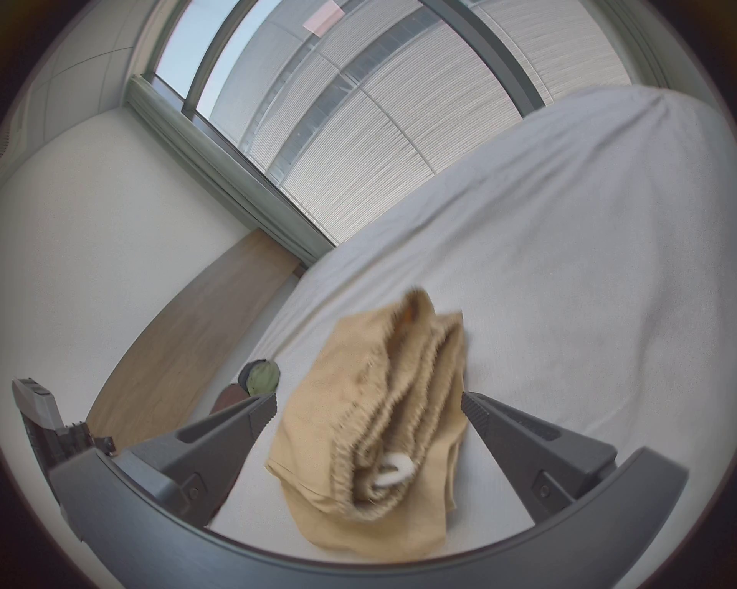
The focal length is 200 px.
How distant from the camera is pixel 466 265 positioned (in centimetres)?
23.8

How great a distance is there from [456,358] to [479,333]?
43 mm

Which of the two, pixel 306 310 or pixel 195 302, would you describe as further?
pixel 195 302

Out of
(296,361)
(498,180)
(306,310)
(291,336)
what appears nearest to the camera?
(498,180)

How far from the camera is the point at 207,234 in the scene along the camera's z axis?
3.356 ft

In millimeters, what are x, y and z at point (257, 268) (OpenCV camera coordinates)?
(-682, -161, 1127)

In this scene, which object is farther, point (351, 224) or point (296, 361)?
point (351, 224)

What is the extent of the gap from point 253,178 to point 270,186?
12.8 centimetres

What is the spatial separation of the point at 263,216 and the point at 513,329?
4.568 feet

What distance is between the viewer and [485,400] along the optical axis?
0.245 ft

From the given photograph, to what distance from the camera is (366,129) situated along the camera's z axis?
2.769 feet

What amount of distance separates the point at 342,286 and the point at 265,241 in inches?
40.06

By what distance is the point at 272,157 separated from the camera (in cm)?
106.2

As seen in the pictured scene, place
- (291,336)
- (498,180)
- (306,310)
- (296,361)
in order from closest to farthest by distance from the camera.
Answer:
1. (498,180)
2. (296,361)
3. (291,336)
4. (306,310)

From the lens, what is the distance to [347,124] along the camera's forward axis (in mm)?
846

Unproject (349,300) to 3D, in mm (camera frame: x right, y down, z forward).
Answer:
(-40, 13, 431)

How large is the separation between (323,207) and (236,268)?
65.5 centimetres

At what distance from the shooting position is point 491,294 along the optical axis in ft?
0.59

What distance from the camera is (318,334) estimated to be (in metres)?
0.43

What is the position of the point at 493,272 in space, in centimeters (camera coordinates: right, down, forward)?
(13.8, -2.5, 19.7)

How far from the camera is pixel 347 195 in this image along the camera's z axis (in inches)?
44.19

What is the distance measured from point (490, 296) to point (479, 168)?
479 millimetres

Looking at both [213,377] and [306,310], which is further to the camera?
[213,377]
